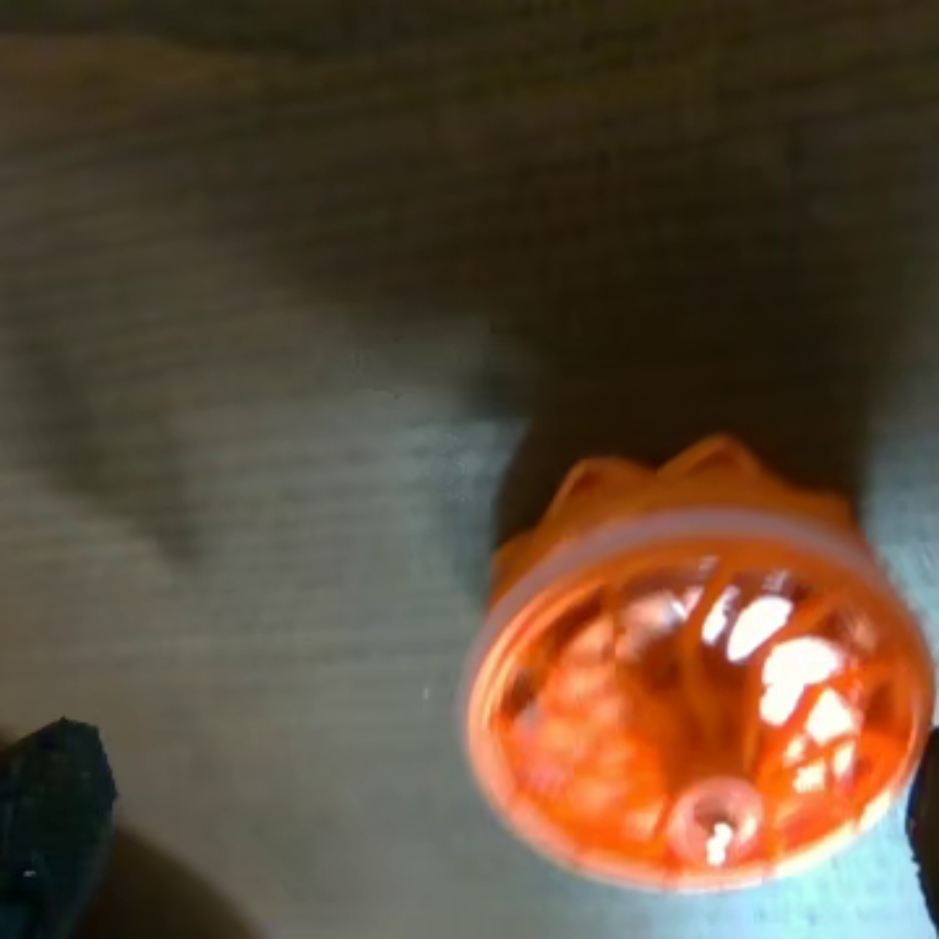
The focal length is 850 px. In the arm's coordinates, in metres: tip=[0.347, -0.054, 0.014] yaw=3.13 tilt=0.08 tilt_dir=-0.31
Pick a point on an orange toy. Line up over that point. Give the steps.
Orange toy: at (702, 692)
Spot straight below the gripper: (489, 770)
Offset right in the picture ~ 0.022 m
Offset up in the picture ~ 0.014 m
Picture right, in the arm's axes = (cos(yaw), sin(yaw)) = (cos(3.13), sin(3.13)) = (-1.000, 0.012)
Picture up, in the arm's axes = (-sin(yaw), cos(yaw)) = (-0.012, -1.000)
Move = offset right * picture right + offset up * picture up = 0.022 * (-1.000, 0.012) + 0.014 * (-0.012, -1.000) = (-0.022, -0.014) m
Goal = tip + move = (0.347, -0.054) + (-0.022, -0.014) = (0.325, -0.068) m
Distance to move = sqrt((-0.022)**2 + (-0.014)**2) = 0.026 m
Lined up before the move (within 0.02 m)? 0.026 >= 0.02, so no
